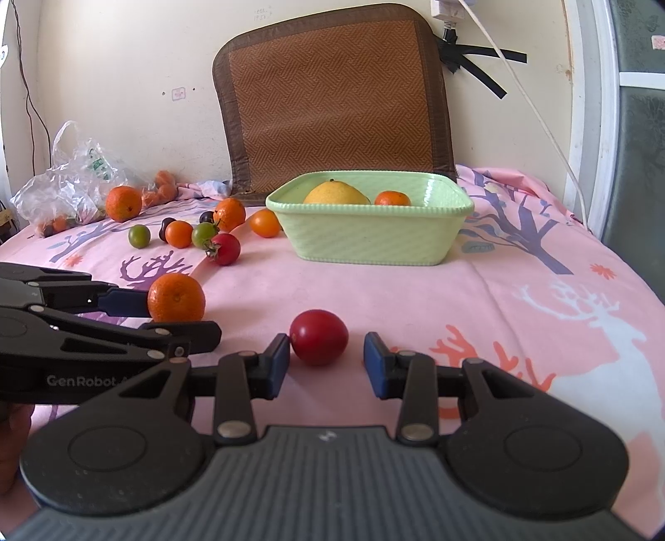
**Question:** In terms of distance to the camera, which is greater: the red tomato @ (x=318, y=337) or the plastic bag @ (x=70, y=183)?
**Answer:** The plastic bag

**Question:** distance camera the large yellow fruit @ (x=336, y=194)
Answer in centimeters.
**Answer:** Around 24.5 centimeters

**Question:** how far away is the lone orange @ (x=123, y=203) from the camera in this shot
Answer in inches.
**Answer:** Around 16.6 inches

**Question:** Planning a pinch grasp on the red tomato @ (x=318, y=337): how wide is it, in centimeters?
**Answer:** Around 2.8 centimeters

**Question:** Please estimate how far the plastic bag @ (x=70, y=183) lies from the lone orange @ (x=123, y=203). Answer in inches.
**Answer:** Around 8.4 inches

